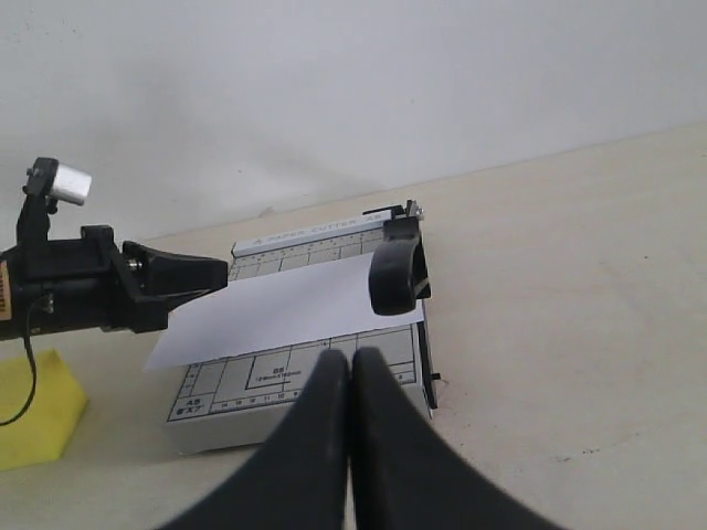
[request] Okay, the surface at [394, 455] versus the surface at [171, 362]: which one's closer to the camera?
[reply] the surface at [394, 455]
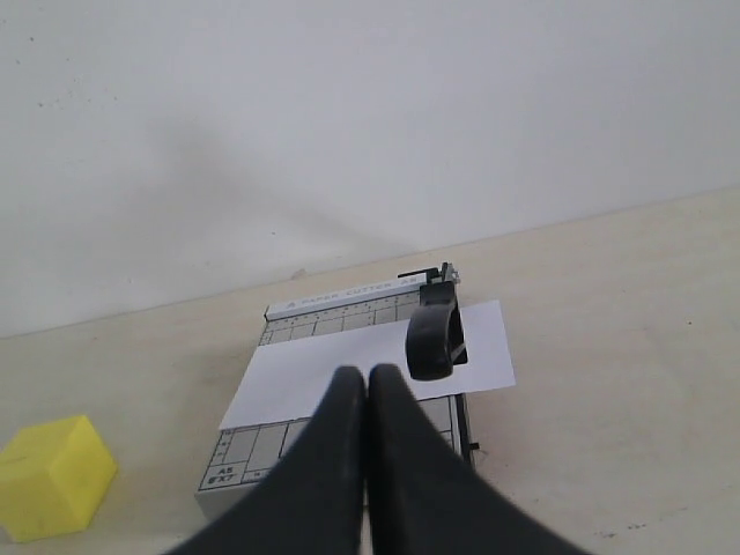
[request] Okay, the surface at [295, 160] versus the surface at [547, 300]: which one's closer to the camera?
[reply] the surface at [547, 300]
